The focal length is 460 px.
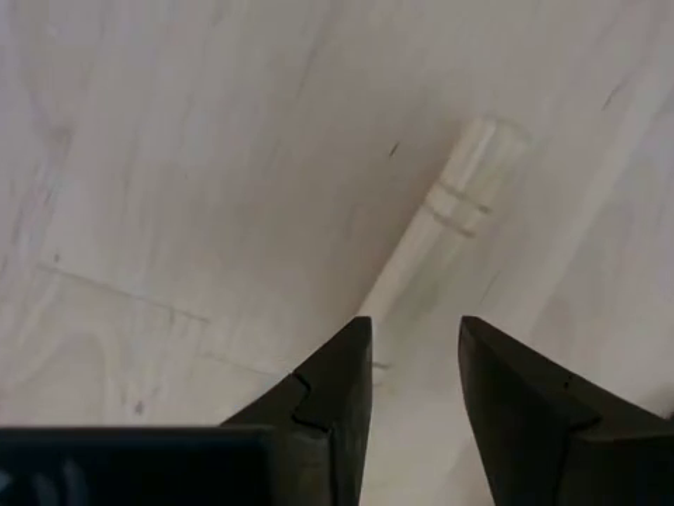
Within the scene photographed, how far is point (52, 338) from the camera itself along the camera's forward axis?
13.5 centimetres

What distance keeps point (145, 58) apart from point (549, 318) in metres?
0.14

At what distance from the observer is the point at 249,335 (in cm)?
13.9

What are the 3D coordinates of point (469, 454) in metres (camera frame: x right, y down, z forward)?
(0.048, 0.072, 0.159)

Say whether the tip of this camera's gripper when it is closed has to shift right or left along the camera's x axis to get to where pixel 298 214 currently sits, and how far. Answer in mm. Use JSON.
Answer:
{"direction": "left", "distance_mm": 29}

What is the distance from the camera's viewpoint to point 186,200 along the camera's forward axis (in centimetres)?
12.5

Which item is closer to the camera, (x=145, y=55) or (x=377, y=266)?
(x=145, y=55)

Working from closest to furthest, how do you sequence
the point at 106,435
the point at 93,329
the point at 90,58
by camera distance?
the point at 106,435
the point at 90,58
the point at 93,329

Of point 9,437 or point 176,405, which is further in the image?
point 176,405

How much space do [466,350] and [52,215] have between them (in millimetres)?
111

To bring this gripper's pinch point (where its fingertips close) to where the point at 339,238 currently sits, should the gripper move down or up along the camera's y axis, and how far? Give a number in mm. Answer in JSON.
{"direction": "up", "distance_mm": 23}

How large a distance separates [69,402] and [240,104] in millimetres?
103

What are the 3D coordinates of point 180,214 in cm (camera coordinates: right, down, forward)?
(-4.2, -1.0, 12.6)

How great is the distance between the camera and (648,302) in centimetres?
14.4

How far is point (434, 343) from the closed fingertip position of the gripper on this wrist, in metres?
0.04

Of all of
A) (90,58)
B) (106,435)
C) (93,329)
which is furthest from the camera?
(93,329)

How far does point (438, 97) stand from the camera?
0.394 ft

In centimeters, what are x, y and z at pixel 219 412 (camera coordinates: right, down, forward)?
(-3.7, 5.1, 14.7)

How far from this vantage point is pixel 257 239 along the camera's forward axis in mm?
129

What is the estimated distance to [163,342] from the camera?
0.14 meters

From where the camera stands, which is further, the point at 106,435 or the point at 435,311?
the point at 435,311

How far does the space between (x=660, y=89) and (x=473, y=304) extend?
8.2 cm

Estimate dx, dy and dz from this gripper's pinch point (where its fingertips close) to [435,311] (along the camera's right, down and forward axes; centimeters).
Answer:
(1.3, -0.1, 3.2)

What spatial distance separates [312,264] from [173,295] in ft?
0.13

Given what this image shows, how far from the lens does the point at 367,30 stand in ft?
0.37

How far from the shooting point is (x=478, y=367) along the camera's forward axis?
87mm

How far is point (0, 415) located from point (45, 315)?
37 mm
